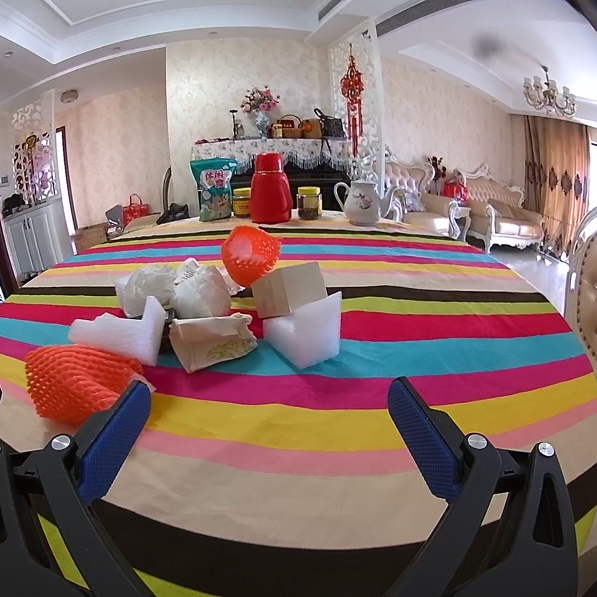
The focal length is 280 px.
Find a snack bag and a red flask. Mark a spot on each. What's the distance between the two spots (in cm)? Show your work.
Snack bag: pixel (213, 175), depth: about 92.3 cm
Red flask: pixel (272, 202), depth: about 86.9 cm
Offset in the image plane: about 24.7 cm
Depth offset = 92.3 - 86.9 = 5.4 cm
Total distance = sqrt(offset in the image plane^2 + depth offset^2) = sqrt(24.7^2 + 5.4^2) = 25.3 cm
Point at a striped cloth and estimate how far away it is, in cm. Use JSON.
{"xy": [264, 477], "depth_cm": 18.1}
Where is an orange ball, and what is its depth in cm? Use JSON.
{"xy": [251, 251], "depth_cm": 33.3}
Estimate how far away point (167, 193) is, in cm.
279.6
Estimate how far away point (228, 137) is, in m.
2.53
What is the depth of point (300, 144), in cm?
242.2
